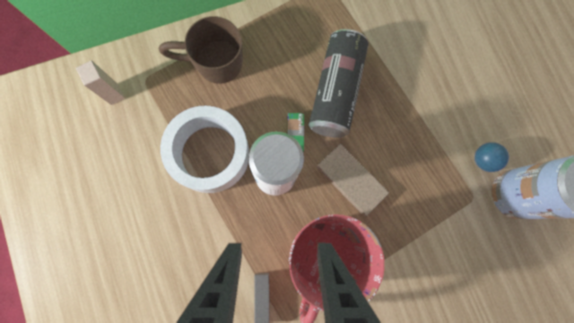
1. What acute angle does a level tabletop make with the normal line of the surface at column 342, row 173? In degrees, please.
90°
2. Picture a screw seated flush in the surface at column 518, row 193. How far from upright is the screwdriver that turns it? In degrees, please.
90°
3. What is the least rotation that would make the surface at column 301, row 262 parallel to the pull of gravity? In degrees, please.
90°
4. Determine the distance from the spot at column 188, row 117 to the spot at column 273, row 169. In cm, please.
15.4 cm
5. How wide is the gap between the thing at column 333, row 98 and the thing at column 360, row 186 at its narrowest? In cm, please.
0.8 cm
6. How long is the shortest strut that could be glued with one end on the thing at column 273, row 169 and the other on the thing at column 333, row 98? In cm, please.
4.8 cm
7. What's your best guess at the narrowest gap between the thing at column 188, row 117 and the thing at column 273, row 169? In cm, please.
1.3 cm
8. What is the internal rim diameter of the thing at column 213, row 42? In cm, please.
6.7 cm
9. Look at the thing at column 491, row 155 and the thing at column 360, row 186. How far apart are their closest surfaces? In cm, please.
12.4 cm
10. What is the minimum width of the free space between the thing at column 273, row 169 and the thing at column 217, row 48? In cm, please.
11.4 cm
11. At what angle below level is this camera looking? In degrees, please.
80°
